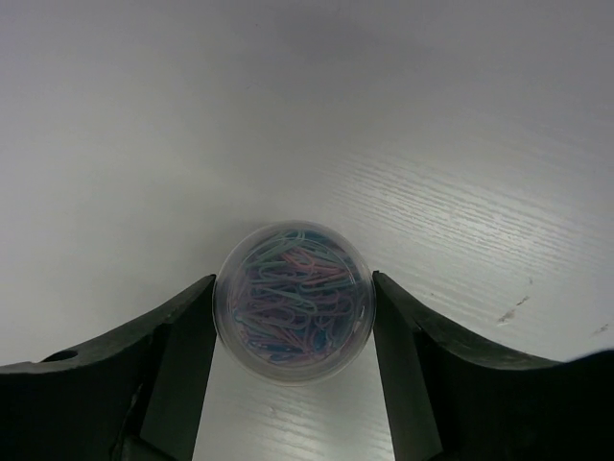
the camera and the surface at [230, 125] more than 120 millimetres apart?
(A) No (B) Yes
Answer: B
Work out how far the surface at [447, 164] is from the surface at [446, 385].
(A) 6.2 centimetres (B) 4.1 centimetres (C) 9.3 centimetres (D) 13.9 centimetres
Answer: D
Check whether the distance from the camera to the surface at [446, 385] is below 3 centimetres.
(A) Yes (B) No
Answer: B
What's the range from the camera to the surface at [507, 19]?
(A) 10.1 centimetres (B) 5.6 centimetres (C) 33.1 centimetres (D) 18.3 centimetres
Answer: D
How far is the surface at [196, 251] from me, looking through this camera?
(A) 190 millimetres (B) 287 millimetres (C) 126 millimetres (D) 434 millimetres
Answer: A
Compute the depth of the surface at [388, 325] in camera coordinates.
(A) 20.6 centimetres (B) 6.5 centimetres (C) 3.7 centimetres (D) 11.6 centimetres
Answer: D
